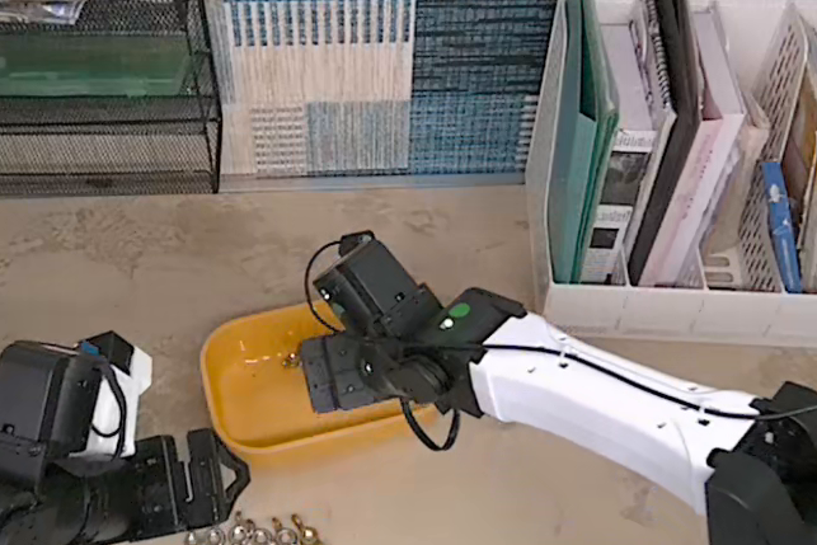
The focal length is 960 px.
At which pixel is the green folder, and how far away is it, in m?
(586, 139), 0.856 m
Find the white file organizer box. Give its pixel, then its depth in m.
(714, 158), 0.958 m
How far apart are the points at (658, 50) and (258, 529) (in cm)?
60.9
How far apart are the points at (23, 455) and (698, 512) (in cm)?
37.8
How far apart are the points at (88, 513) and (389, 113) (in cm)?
72.1
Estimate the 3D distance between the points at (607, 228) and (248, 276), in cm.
41.8
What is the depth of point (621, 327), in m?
1.062
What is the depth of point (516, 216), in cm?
121.3
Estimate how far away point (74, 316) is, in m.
1.110
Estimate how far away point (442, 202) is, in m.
1.236
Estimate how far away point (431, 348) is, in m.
0.674
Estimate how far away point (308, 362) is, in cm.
84.2
